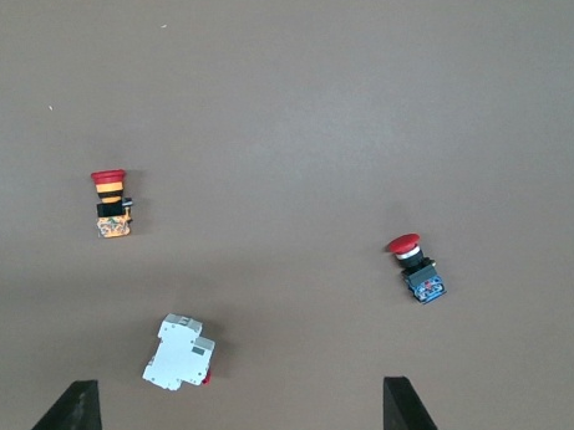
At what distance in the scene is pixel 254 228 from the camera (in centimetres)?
58.0

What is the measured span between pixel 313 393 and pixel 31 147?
454mm

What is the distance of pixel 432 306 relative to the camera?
0.59 m

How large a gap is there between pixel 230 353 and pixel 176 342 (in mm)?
74

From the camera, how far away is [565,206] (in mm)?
591

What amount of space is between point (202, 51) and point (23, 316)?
388 mm

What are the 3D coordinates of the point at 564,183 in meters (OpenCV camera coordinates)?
(0.336, -0.038, 0.589)

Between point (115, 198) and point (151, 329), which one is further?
point (151, 329)

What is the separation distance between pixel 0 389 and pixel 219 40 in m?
0.51

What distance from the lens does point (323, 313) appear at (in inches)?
23.21

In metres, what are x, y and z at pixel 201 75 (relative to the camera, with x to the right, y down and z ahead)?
(-0.102, -0.166, 0.567)

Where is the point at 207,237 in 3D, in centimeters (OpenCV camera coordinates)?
(-9.6, 2.8, 57.9)

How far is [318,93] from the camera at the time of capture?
0.57m

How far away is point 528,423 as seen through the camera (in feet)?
1.99

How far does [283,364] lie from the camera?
592 mm

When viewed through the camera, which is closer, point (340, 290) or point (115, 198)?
point (115, 198)

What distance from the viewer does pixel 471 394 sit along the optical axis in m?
0.60

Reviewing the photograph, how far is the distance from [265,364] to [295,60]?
1.214 ft

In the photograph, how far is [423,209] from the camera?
1.922 ft

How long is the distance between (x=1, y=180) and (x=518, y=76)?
63.2 cm
